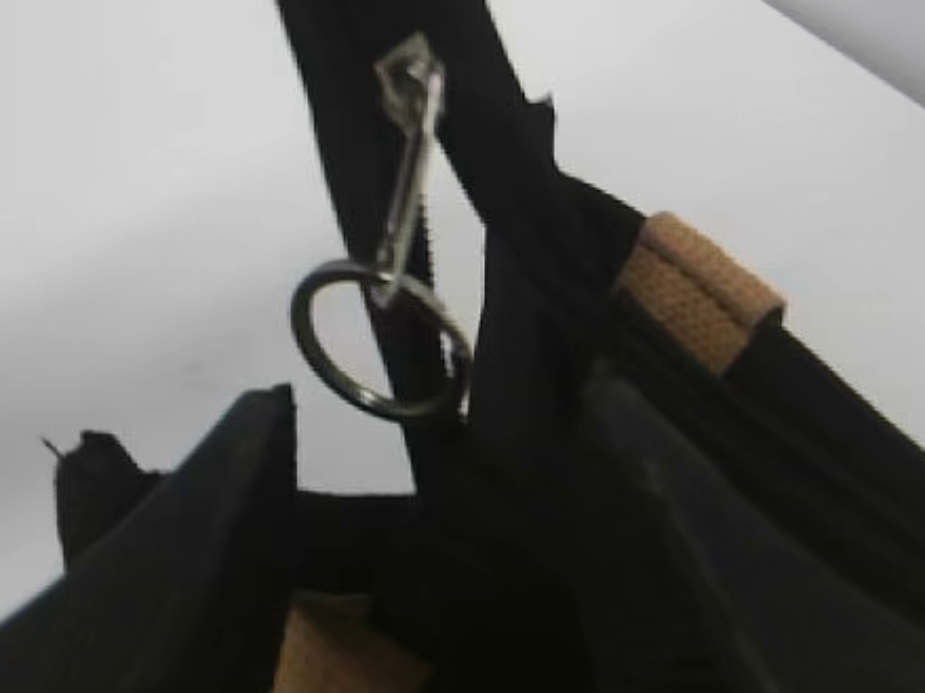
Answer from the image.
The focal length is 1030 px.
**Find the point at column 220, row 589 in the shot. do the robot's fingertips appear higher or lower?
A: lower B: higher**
B

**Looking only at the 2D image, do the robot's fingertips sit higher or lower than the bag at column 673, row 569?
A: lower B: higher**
B

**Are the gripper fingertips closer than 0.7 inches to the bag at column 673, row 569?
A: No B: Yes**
A

